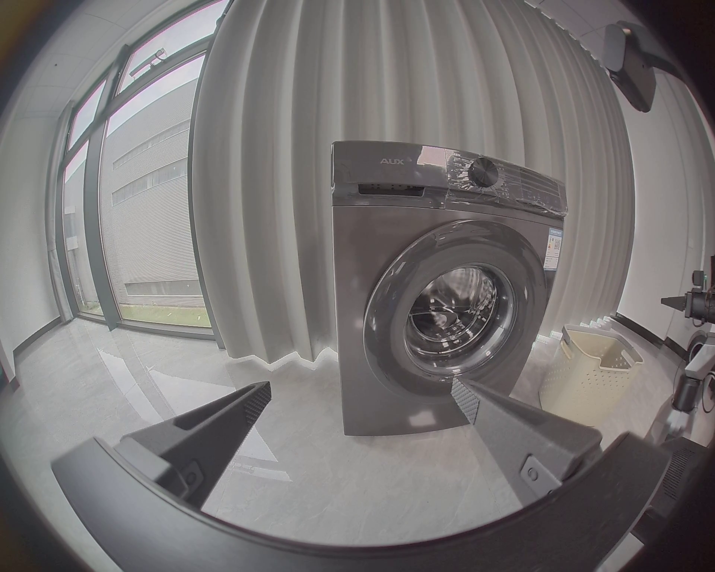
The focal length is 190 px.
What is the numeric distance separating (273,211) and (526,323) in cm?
96.8

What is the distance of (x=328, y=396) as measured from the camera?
752 mm

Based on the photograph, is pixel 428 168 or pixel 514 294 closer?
pixel 428 168

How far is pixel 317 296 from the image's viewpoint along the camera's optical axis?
2.857 ft

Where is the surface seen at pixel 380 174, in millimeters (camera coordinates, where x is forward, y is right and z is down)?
(311, 42, -196)

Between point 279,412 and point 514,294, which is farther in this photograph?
point 279,412

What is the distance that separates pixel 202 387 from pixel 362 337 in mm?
893

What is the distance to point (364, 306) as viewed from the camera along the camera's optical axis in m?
0.40

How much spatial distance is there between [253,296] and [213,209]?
424mm

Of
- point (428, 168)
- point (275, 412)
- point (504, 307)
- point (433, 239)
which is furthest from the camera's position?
point (275, 412)

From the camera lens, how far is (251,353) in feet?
3.13

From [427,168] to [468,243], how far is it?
17.1cm

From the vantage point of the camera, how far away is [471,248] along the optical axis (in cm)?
36.4

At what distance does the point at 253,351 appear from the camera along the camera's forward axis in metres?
0.95

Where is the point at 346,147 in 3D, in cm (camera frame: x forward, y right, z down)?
(30.4, -1.7, -25.0)

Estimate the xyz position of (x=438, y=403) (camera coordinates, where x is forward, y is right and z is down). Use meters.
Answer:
(0.507, 0.249, 0.359)

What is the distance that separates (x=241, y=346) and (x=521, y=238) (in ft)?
4.01

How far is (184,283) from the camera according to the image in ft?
3.51

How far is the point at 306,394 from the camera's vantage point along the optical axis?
0.76m

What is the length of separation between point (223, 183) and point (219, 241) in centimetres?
25.7

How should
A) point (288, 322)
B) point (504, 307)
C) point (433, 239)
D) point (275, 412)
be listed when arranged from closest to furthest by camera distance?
point (433, 239)
point (504, 307)
point (275, 412)
point (288, 322)

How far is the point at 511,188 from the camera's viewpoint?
1.014 feet

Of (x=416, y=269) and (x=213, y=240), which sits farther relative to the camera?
(x=213, y=240)
